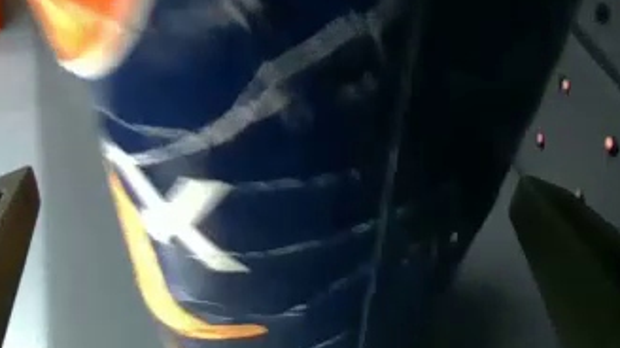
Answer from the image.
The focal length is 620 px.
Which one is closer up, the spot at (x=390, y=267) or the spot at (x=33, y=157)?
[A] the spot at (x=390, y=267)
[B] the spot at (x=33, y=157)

A

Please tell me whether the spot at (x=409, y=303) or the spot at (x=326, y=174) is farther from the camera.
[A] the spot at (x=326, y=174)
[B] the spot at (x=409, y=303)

B

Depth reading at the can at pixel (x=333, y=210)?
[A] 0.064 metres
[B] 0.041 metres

A

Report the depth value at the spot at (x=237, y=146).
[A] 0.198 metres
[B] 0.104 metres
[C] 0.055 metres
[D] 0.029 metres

C

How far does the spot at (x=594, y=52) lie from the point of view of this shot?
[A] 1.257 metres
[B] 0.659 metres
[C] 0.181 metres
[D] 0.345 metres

C

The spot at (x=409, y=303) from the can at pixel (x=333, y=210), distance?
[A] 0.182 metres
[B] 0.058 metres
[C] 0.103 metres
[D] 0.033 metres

D

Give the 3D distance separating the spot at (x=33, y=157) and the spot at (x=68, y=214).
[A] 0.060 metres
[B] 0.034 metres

B

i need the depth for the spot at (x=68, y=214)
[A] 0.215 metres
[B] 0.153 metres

A

